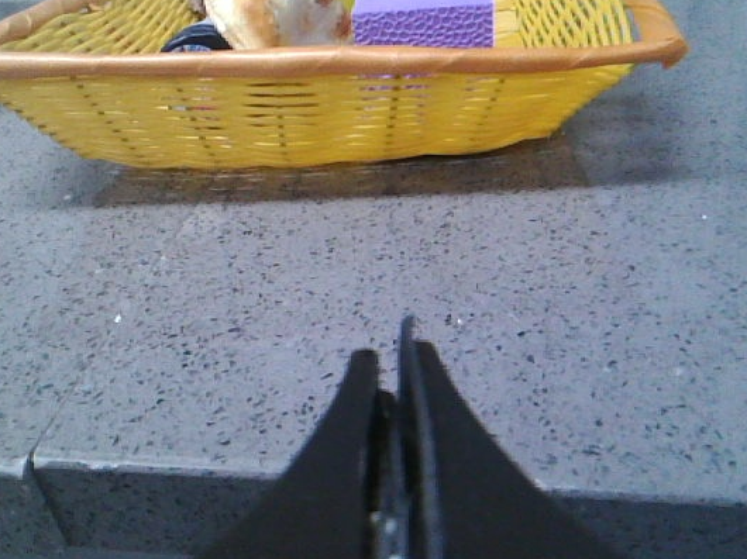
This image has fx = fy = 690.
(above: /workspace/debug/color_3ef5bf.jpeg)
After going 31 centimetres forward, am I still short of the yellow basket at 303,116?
No.

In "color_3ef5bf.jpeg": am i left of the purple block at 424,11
Yes.

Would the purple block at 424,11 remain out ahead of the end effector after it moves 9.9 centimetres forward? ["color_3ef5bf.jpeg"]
Yes.

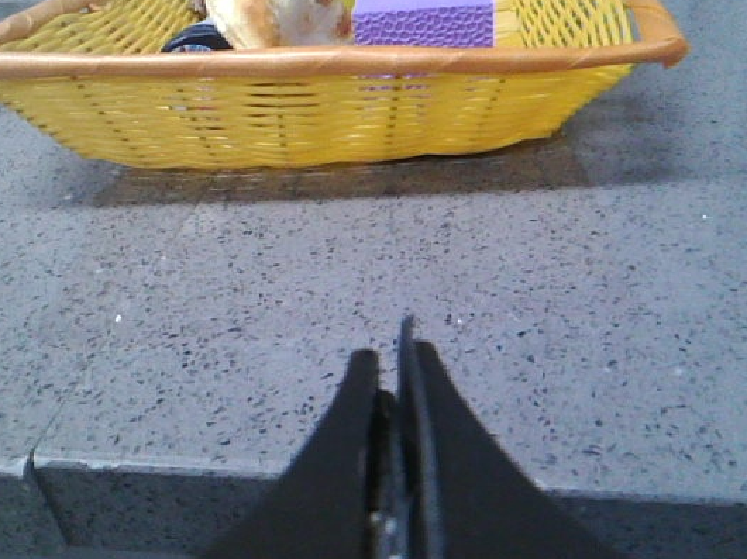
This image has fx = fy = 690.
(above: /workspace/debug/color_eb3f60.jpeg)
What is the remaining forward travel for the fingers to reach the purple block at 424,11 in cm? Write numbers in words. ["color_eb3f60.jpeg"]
Twenty centimetres.

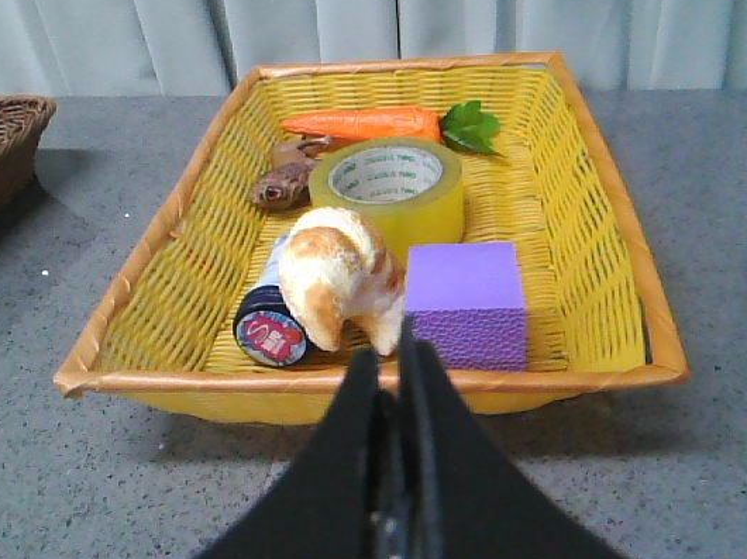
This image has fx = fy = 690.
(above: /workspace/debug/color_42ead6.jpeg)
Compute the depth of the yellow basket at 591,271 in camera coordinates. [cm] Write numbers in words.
Forty-one centimetres.

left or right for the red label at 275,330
Left.

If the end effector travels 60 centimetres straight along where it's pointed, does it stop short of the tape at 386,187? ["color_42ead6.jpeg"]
No.

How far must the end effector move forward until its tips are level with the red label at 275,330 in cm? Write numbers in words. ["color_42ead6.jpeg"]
Twenty-four centimetres.

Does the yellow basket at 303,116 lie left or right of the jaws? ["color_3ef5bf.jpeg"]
Left.

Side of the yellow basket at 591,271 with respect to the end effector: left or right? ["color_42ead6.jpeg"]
Right.

